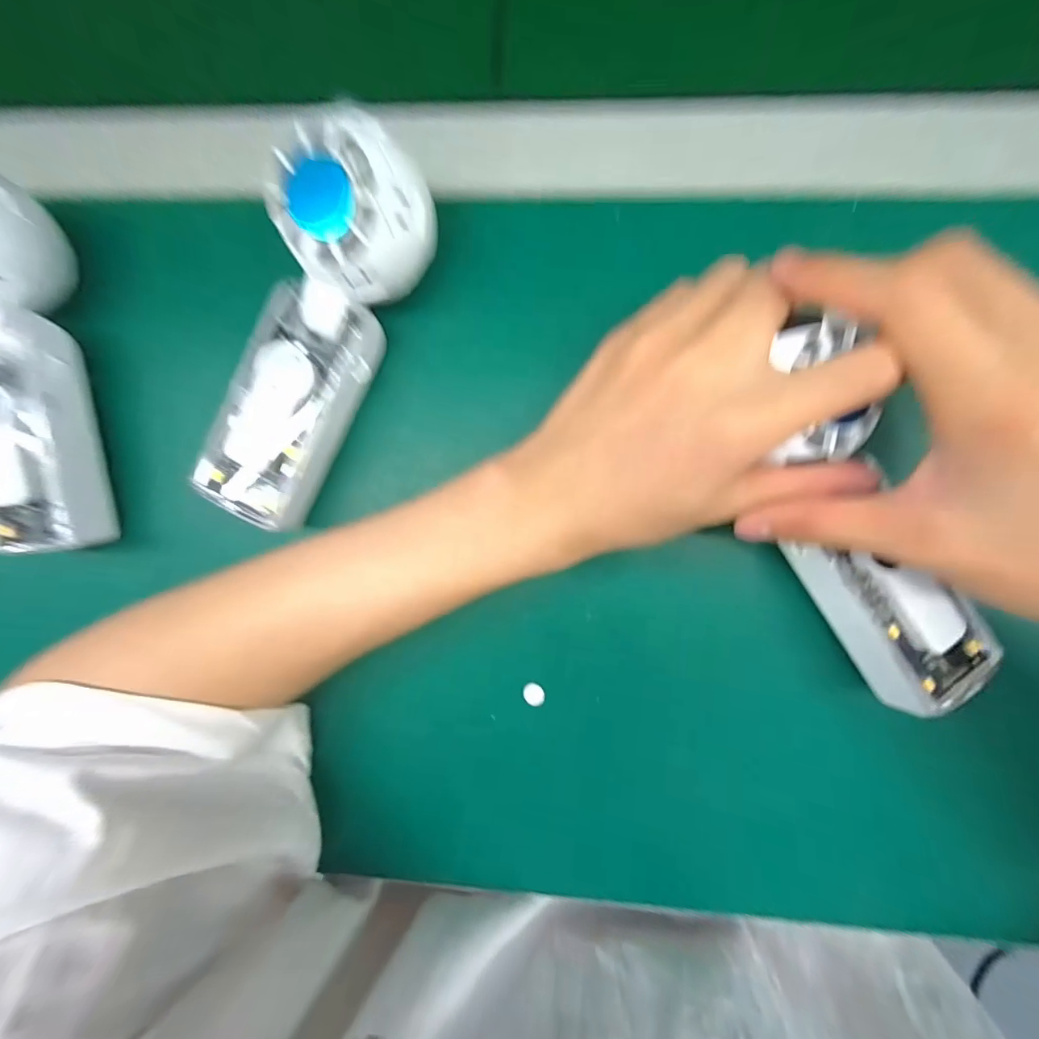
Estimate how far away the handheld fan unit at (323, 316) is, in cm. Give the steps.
Opposite edges: (371, 114), (266, 531)
Actual size ≈ 19.0 cm
Size in pixels = √((371 - 266)² + (531 - 114)²) = 430 px
Focal length ≈ 460 px
Distance = focal length × actual size / size in pixels = 460 × 19.0 / 430 = 20.3 cm
